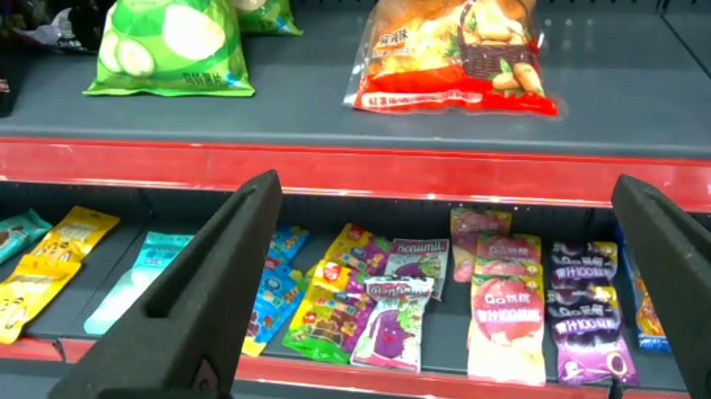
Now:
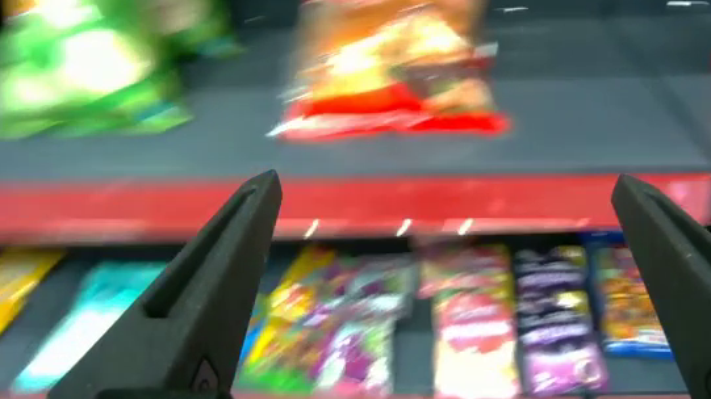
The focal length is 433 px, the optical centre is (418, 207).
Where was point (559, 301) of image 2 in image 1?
[591, 294]
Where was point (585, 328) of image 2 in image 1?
[614, 323]
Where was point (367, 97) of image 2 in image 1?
[424, 76]
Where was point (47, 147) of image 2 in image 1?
[133, 109]
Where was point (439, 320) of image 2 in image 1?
[470, 305]
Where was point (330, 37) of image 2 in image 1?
[394, 18]
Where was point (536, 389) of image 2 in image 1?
[564, 377]
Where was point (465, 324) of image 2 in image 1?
[496, 311]
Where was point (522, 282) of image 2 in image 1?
[556, 274]
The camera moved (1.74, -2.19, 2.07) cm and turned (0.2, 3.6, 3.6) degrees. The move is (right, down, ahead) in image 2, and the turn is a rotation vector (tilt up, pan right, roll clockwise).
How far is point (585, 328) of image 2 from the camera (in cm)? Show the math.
In image 1: (614, 323)
Lens distortion: small
Corrected for the turn = (614, 323) rotated by (-0.2, -3.6, -3.6) degrees = (589, 310)
Disparity in y = 310 − 328 = -18 px
Pixels from centre = 310 − 207 = 103 px
Depth = (focal length × move down − pixels from centre × move ahead) ÷ disparity = (433 × (-2.19) − 103 × 2.07) ÷ (-18) = (-948.27 − 213.21) ÷ (-18) = -1161.48 ÷ (-18) = 64.5 cm
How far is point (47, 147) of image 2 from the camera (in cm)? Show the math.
In image 1: (133, 109)
Lens distortion: small
Corrected for the turn = (133, 109) rotated by (-0.2, -3.6, -3.6) degrees = (87, 126)
Disparity in x = 87 − 47 = 40 px
Pixels from centre = 87 − 418 = -331 px
Depth = (focal length × move right − pixels from centre × move ahead) ÷ disparity = (433 × 1.74 − (-331) × 2.07) ÷ 40 = (753.42 − (-685.17)) ÷ 40 = 1438.59 ÷ 40 = 36.0 cm
